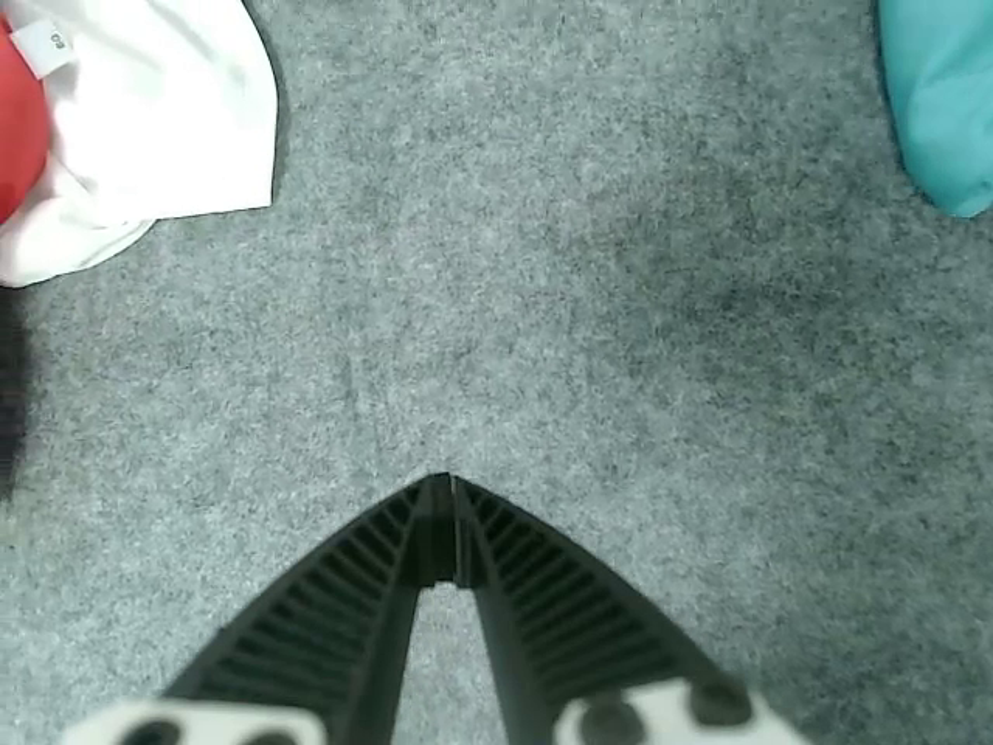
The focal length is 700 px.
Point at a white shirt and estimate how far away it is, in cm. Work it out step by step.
Location: (138, 126)
Endpoints: (53, 143), (275, 143)
Apparent span = 275 - 53 = 222 px
Real span: about 7.7 cm
Depth = focal length * real span / apparent span = 700 * 7.7 / 222 = 24.3 cm
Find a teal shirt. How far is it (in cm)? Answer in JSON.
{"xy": [947, 110], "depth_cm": 20.3}
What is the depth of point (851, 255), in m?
0.228
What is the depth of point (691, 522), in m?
0.233
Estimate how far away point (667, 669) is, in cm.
8.4
